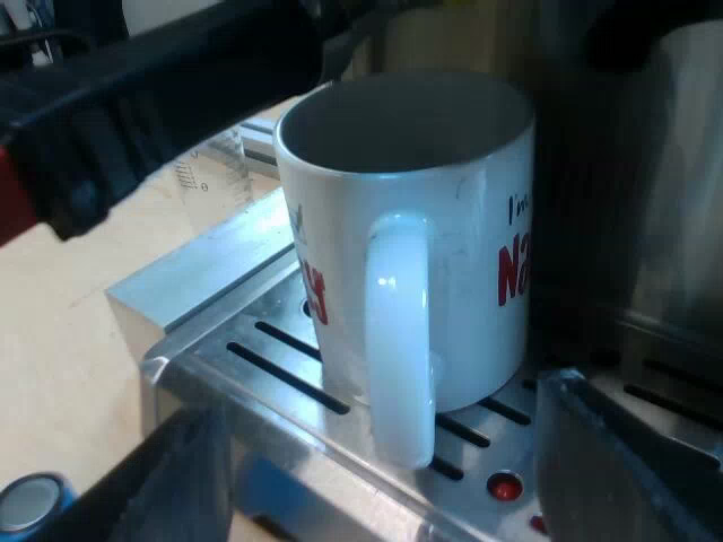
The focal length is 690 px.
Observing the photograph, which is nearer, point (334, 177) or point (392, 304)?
point (392, 304)

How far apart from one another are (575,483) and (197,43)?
0.357 ft

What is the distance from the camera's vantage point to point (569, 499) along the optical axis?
110mm

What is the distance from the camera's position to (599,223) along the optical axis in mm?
251

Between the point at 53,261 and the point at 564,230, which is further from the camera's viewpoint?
the point at 53,261

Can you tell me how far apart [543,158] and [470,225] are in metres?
0.070

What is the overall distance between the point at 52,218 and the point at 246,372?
5.99 inches

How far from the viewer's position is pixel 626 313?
0.264 m

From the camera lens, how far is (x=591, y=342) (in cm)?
25.9

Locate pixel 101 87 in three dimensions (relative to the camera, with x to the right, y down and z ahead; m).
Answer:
(-0.049, -0.035, 0.125)

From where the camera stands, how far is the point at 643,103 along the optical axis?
0.216 metres

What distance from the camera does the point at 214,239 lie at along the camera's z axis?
0.362 metres

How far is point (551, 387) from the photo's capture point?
115 millimetres

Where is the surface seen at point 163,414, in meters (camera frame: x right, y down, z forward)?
(-0.085, 0.054, 0.282)

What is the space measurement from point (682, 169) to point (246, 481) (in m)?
0.185

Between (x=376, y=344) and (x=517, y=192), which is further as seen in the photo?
(x=517, y=192)

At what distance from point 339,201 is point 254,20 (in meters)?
0.058

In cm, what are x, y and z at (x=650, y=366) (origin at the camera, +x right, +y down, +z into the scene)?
(10.0, 3.0, 24.9)

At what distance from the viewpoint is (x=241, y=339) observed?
285 millimetres

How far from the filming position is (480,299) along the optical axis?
0.701 feet

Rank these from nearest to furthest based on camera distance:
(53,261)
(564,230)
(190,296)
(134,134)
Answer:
1. (134,134)
2. (564,230)
3. (190,296)
4. (53,261)

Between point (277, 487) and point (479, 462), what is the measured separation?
0.235 feet

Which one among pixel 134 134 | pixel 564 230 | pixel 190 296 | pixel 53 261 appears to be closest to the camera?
pixel 134 134
